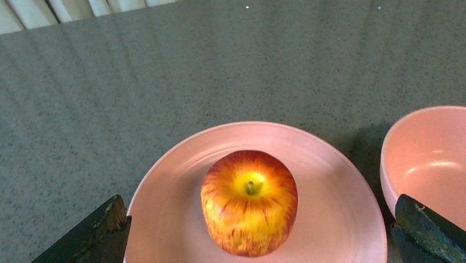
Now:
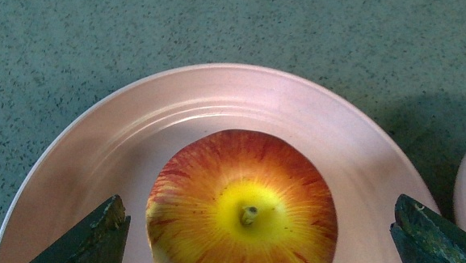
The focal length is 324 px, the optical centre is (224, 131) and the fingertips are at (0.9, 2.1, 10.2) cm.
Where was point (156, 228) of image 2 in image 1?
[206, 195]
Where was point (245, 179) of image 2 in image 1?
[246, 170]
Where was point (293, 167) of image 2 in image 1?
[269, 162]
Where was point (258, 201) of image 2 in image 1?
[253, 180]
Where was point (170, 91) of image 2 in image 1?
[206, 142]
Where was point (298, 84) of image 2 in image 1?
[282, 128]
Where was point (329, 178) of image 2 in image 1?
[310, 182]
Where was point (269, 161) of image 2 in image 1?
[257, 161]
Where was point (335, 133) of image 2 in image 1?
[309, 155]
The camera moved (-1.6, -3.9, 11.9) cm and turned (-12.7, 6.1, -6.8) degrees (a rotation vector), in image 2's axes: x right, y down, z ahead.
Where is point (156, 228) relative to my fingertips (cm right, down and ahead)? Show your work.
In image 1: (206, 195)
Lens distortion: small
With the camera's turn undone = (206, 195) rotated by (12.7, -6.1, 6.8) degrees = (168, 118)
Disparity in y = 118 - 228 = -110 px
Pixels from centre = 118 - 131 = -13 px
Depth = (focal length · move down - pixels from centre · move ahead) / disparity = (324 · (-3.9) - (-13) · 11.9) / (-110) = (-1263.6 - (-154.7)) / (-110) = -1108.9 / (-110) = 10.1 cm
Right of the camera = (x - centre x) · depth / focal length = (156 - 224) · 10.1 / 324 = -2.1 cm
Down from the camera = (y - centre y) · depth / focal length = (228 - 131) · 10.1 / 324 = 3.0 cm
From the fingertips = (right, down, depth) - fingertips = (-2.1, 3.0, 10.1) - (0.9, 2.1, 10.2) = (-3.0, 0.9, -0.1) cm
Would the fingertips close on that exact spot? maybe
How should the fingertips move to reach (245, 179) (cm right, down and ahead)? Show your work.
In image 1: (246, 170)
Lens distortion: small
With the camera's turn undone = (246, 170) rotated by (12.7, -6.1, 6.8) degrees = (211, 98)
Disparity in y = 98 - 179 = -81 px
Pixels from centre = 98 - 131 = -33 px
Depth = (focal length · move down - pixels from centre · move ahead) / disparity = (324 · (-3.9) - (-33) · 11.9) / (-81) = (-1263.6 - (-392.7)) / (-81) = -870.9 / (-81) = 10.8 cm
Right of the camera = (x - centre x) · depth / focal length = (245 - 224) · 10.8 / 324 = 0.7 cm
Down from the camera = (y - centre y) · depth / focal length = (179 - 131) · 10.8 / 324 = 1.6 cm
From the fingertips = (right, down, depth) - fingertips = (0.7, 1.6, 10.8) - (0.9, 2.1, 10.2) = (-0.2, -0.5, 0.6) cm
Would the fingertips close on that exact spot? maybe
